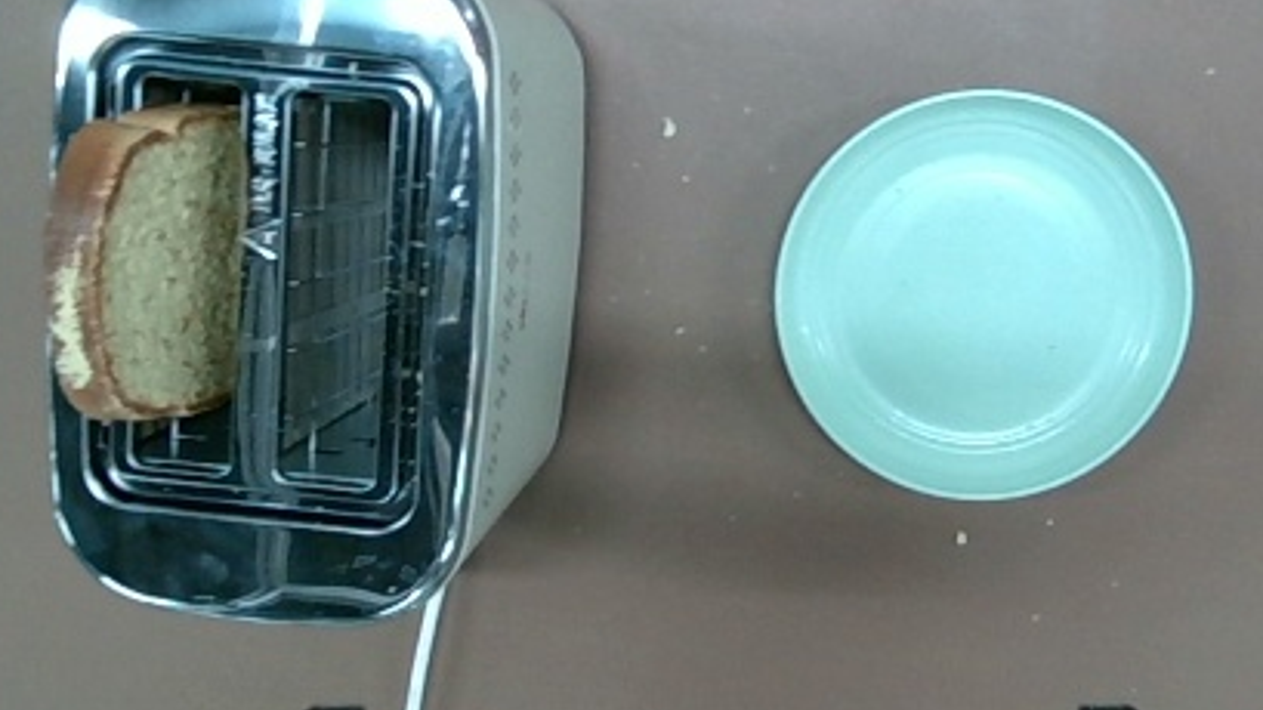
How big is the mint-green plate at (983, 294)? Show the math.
Physical span ≈ 19.8 cm
Edge pixels: (776, 294), (1190, 294)
Span in pixels = 1190 − 776 = 414 px
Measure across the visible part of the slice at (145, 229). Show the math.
Physical span ≈ 10.3 cm
Edge pixels: (145, 109), (145, 418)
Span in pixels = 418 − 109 = 309 px
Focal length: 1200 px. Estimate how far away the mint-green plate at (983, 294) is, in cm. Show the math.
Distance from the camera = focal length × physical span ÷ span in pixels = 1200 × 19.8 ÷ 414 = 57.4 cm
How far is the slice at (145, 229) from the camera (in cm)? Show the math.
Distance from the camera = focal length × physical span ÷ span in pixels = 1200 × 10.3 ÷ 309 = 40.0 cm
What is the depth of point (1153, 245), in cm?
57.3
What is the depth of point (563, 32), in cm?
53.9
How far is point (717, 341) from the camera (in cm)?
59.9
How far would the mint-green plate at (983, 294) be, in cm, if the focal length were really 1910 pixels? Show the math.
Distance from the camera = focal length × physical span ÷ span in pixels = 1910 × 19.8 ÷ 414 = 91.3 cm
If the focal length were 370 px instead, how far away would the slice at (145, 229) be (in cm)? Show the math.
Distance from the camera = focal length × physical span ÷ span in pixels = 370 × 10.3 ÷ 309 = 12.3 cm
